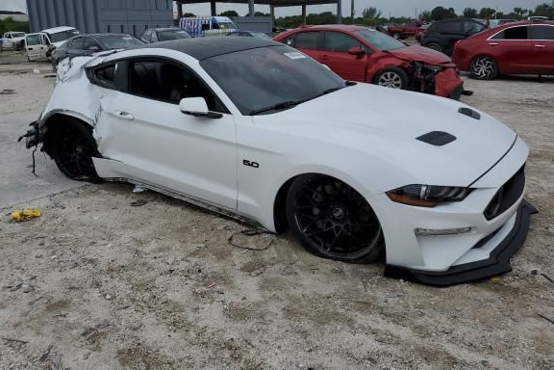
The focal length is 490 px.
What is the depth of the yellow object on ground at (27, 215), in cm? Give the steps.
Endpoints: (10, 217), (41, 212)
Actual size ~ 28.6 cm
Apparent size = sqrt((41 - 10)**2 + (217 - 212)**2) = 31 px
Depth = focal length * actual size / apparent size = 490 * 28.6 / 31 = 452.1 cm
